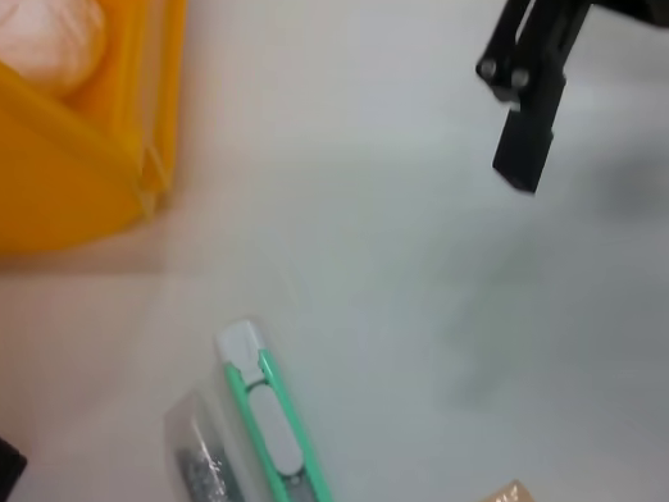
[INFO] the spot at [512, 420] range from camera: 240 mm
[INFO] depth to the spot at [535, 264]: 269 mm
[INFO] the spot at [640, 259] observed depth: 267 mm
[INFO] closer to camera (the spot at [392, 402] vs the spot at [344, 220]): the spot at [392, 402]
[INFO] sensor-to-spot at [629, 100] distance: 304 mm
